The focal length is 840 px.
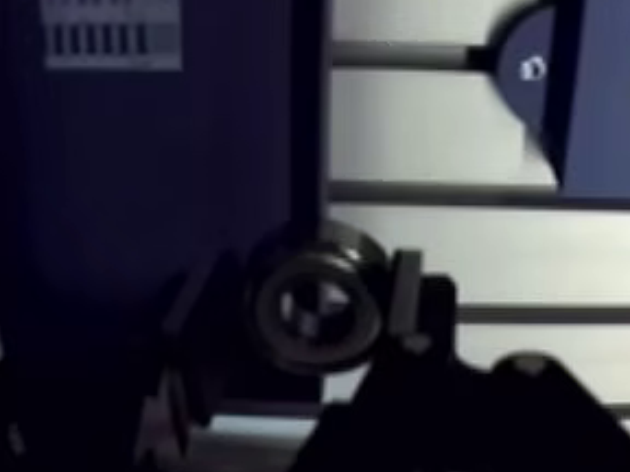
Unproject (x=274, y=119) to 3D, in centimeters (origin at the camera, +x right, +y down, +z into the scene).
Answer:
(-1.4, -3.9, 27.7)

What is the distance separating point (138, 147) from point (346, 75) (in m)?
0.076

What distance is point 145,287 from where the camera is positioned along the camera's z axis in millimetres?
314

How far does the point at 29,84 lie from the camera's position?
27.9cm

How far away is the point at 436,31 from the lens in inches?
10.38

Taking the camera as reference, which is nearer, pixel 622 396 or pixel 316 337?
pixel 316 337

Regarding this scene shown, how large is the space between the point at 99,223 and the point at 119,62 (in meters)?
0.063

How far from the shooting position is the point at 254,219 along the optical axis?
296mm

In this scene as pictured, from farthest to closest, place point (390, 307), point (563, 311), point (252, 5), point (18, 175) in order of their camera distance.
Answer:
point (563, 311) → point (18, 175) → point (252, 5) → point (390, 307)

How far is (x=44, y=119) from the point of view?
0.285 metres

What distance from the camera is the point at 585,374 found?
325 millimetres

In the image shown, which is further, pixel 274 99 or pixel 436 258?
pixel 436 258

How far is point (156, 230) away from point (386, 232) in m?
0.084

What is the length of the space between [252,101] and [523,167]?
0.095 metres

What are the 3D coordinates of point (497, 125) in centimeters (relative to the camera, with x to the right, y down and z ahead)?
(6.2, -3.7, 27.8)

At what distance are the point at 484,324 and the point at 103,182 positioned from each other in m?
0.152

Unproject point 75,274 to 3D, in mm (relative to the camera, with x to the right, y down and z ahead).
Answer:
(-93, 15, 314)

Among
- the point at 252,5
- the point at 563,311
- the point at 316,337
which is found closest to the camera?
the point at 316,337

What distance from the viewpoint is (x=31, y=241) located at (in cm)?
30.7

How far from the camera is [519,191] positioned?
0.295m

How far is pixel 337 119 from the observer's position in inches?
11.15

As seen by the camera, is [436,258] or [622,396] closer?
[436,258]

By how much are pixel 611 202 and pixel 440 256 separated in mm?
65
